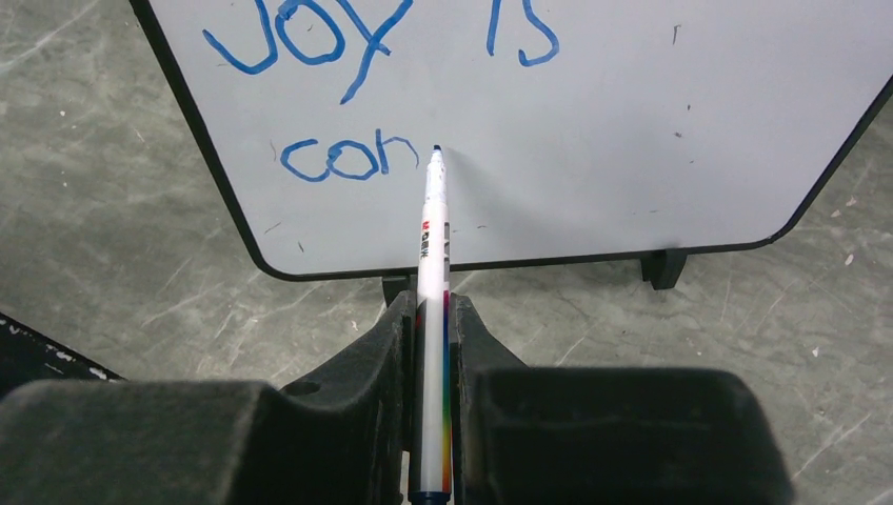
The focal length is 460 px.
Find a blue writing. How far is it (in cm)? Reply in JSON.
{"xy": [252, 68], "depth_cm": 16.8}
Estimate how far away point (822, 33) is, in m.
0.175
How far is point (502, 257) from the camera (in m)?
0.254
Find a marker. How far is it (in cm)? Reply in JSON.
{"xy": [429, 344], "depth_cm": 10.4}
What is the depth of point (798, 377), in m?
0.290
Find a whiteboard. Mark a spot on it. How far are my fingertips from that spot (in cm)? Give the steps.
Where the fingertips would meet: pixel (436, 308), depth ≈ 14.9 cm
Whiteboard: pixel (642, 123), depth ≈ 19.8 cm
Forward = object depth - fingertip depth = 19.8 - 14.9 = 4.9 cm
Right of the fingertips ≈ 8.8 cm
Down from the fingertips ≈ -7.4 cm
Straight-line distance = √(forward² + right² + down²) = √(4.9² + 8.8² + (-7.4)²) = 12.5 cm
